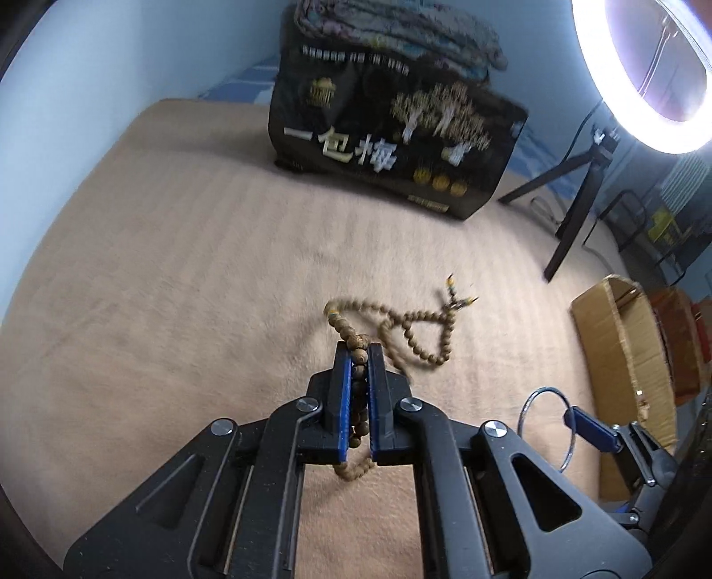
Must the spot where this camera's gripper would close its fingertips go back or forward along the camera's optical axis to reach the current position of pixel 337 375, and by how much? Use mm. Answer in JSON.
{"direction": "back", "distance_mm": 38}

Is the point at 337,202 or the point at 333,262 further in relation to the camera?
the point at 337,202

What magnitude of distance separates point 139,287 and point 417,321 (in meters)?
0.215

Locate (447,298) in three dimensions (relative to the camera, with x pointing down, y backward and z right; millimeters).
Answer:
(15, -220, 75)

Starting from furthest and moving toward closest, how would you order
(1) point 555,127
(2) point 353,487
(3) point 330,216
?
(1) point 555,127
(3) point 330,216
(2) point 353,487

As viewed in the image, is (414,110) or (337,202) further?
(337,202)

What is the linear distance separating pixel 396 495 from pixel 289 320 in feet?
0.443

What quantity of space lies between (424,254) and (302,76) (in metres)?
0.199

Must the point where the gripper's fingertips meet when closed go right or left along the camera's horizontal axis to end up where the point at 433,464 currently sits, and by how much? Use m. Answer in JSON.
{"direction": "right", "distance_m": 0.017}

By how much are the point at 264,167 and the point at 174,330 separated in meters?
0.187

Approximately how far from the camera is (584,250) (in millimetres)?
354

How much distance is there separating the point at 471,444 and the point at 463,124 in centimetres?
24.4

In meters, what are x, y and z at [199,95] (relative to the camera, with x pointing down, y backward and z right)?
(-0.368, -0.387, -0.313)

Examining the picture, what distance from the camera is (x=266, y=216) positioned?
223mm

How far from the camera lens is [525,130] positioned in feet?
2.535

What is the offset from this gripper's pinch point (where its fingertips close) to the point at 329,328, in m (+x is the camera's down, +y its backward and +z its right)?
(-0.003, -0.051, -0.018)

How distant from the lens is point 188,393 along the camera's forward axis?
0.134m

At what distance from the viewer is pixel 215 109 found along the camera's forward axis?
0.307 metres

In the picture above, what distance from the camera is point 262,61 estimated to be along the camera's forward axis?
572mm

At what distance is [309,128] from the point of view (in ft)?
0.740

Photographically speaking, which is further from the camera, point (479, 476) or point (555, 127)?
point (555, 127)

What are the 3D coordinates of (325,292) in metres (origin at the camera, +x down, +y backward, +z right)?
(0.008, -0.197, -0.023)

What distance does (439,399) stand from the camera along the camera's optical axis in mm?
171

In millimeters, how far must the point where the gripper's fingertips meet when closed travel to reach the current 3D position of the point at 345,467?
73

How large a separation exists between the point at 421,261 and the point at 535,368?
0.480 feet

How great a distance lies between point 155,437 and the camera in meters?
0.112

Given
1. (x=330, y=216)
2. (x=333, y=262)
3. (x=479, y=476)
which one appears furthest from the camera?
(x=330, y=216)
